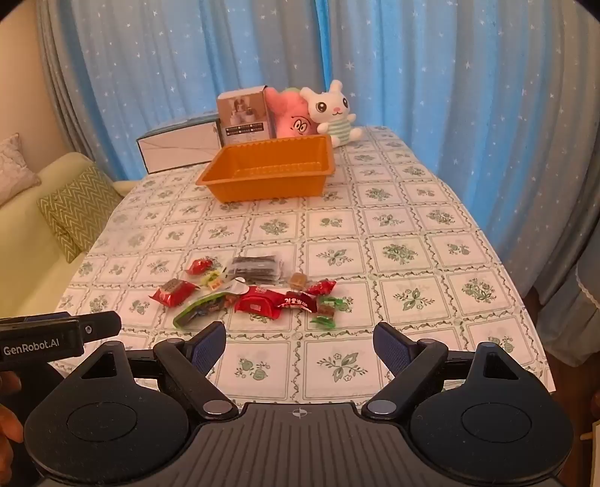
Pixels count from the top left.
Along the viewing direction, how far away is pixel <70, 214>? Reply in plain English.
Relative to the camera, pixel <70, 214> sits at a depth of 101.6 centimeters.
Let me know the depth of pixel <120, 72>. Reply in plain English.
The distance between the lens and pixel <120, 72> is 93.1 centimeters.
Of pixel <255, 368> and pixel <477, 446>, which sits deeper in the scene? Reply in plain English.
When pixel <255, 368> and pixel <477, 446> are compared by camera distance, the farther is pixel <255, 368>.
